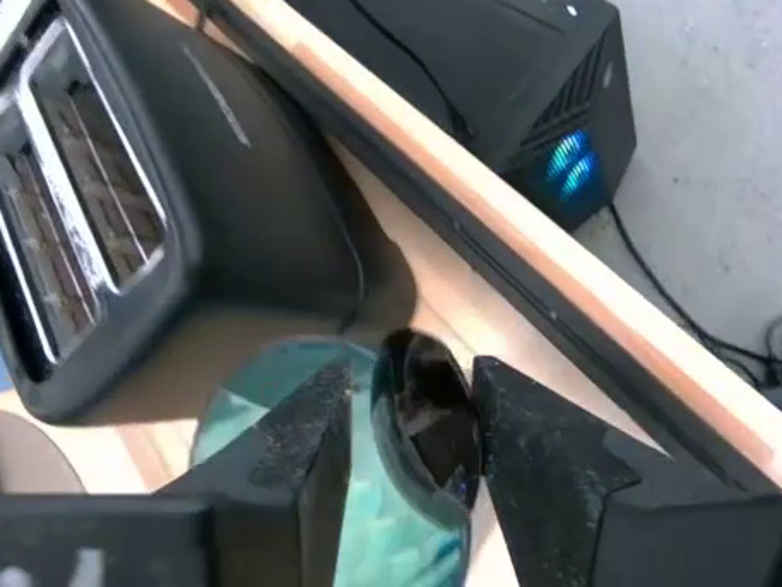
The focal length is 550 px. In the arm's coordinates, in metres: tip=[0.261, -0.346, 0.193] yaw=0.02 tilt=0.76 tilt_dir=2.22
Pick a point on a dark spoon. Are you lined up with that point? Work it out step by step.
Dark spoon: pixel (416, 403)
Where the gripper would land if lowered vertically: (417, 376)
Gap right in the picture ≈ 0.002 m
Gap up in the picture ≈ -0.005 m
Picture right, in the arm's axes = (cos(yaw), sin(yaw)) = (cos(0.02), sin(0.02)) = (1.000, 0.020)
Picture up, in the arm's axes = (-sin(yaw), cos(yaw)) = (-0.020, 1.000)
Move = gap right × picture right + gap up × picture up = 0.002 × (1.000, 0.020) + (-0.005) × (-0.020, 1.000) = (0.002, -0.005) m
New position = tip + move = (0.261, -0.346) + (0.002, -0.005) = (0.263, -0.351) m
Length of the move = √(0.002² + (-0.005)²) = 0.005 m
Lined up (within 0.02 m)? 0.005 < 0.02, so yes
